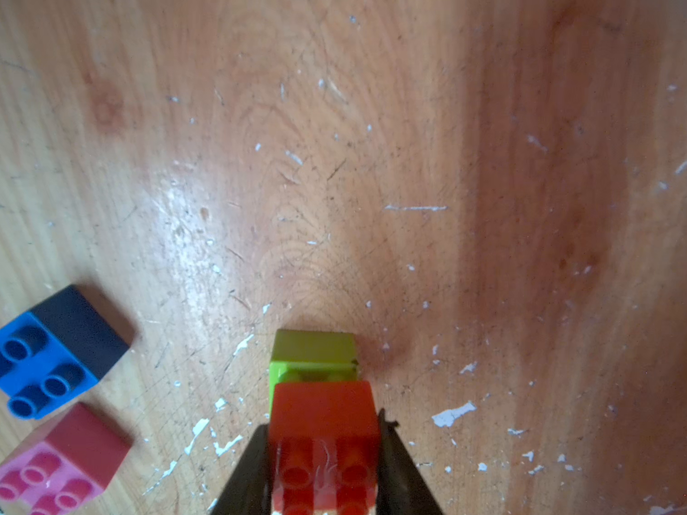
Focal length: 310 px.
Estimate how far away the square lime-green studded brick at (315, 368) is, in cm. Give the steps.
True size ≈ 3.1 cm
Endpoints: (269, 368), (357, 368)
Size in the image = 357 - 269 = 88 px
Depth = focal length · true size / size in the image = 310 · 3.1 / 88 = 10.9 cm
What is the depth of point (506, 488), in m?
0.16
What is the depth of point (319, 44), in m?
0.09
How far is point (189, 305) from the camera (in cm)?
12.0
